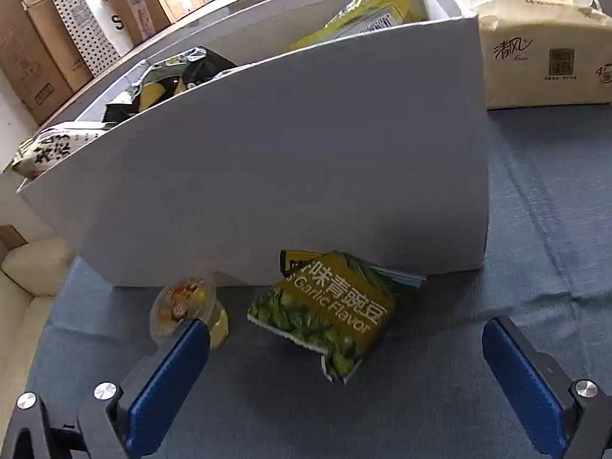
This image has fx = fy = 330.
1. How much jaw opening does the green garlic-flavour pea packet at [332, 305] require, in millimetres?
47 mm or so.
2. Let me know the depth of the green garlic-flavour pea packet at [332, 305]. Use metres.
0.132 m from the camera.
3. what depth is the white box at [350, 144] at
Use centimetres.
It's 10.4 cm away.
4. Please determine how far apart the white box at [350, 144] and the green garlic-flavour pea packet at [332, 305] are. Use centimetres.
Best guess: 6.6 cm.
